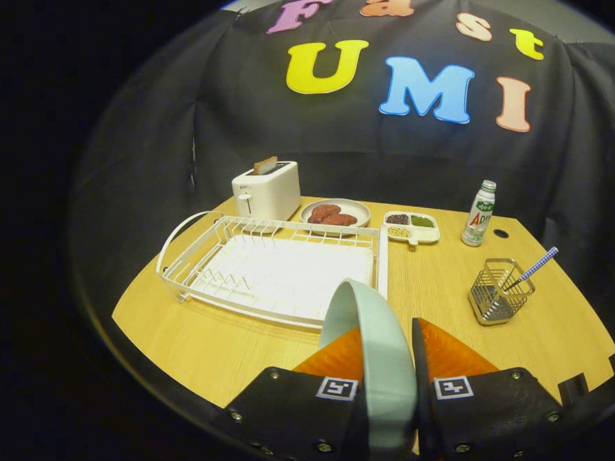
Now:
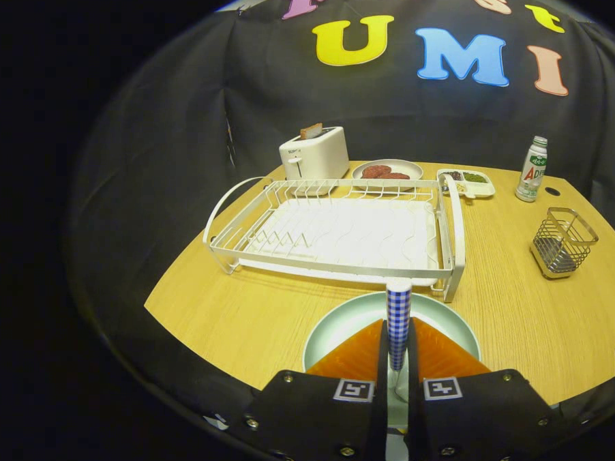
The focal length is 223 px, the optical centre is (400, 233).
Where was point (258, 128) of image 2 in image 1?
[221, 150]
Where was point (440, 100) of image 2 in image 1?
[398, 137]
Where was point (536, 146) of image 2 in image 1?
[484, 192]
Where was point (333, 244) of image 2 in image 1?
[273, 286]
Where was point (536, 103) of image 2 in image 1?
[495, 141]
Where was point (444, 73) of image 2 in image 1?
[406, 109]
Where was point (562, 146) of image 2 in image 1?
[517, 185]
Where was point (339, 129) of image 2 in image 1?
[293, 165]
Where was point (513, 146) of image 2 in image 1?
[467, 185]
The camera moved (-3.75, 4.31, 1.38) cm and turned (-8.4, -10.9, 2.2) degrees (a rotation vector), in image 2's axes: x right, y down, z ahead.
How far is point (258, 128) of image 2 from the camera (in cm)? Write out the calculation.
Same point in image 1: (221, 150)
Lens distortion: too large to triangulate
Estimated depth ≈ 73.9 cm
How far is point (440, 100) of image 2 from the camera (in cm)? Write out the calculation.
Same point in image 1: (398, 137)
Lens distortion: too large to triangulate
Estimated depth ≈ 67.5 cm
